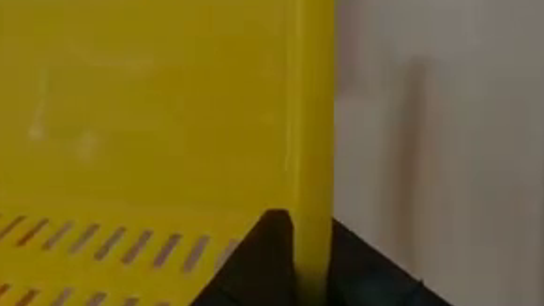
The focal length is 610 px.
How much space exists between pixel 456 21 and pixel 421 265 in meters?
0.146

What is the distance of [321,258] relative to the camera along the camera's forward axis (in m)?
0.085

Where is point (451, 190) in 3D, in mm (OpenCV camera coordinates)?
(104, 22, 360)

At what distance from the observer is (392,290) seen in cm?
7.5

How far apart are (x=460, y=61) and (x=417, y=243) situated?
0.110 m

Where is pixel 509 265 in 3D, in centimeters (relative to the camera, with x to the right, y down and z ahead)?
(13.3, 6.3, 34.7)

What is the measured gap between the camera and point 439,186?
1.187ft

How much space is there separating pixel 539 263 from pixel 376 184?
0.100 meters

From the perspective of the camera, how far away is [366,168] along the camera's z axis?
377 millimetres

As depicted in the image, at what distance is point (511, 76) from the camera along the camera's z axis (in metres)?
0.350

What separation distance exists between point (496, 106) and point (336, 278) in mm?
300

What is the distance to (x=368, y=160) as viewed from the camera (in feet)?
1.237

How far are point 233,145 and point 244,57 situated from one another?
0.091 ft

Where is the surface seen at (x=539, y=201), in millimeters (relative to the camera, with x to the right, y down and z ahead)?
(148, 27, 343)

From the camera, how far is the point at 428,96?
0.366 m

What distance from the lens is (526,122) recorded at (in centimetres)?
34.7

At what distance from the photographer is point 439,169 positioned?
1.188ft
